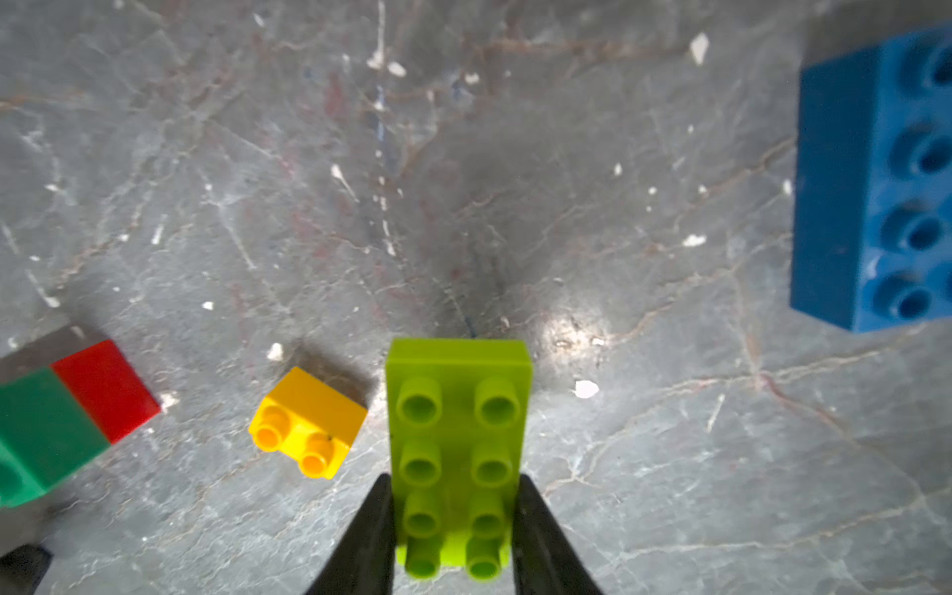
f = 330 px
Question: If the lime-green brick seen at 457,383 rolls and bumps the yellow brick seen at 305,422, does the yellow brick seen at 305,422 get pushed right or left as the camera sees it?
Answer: left

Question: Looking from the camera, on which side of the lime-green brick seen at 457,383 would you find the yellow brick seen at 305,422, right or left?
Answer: left

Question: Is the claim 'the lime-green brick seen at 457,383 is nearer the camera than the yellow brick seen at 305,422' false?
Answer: no

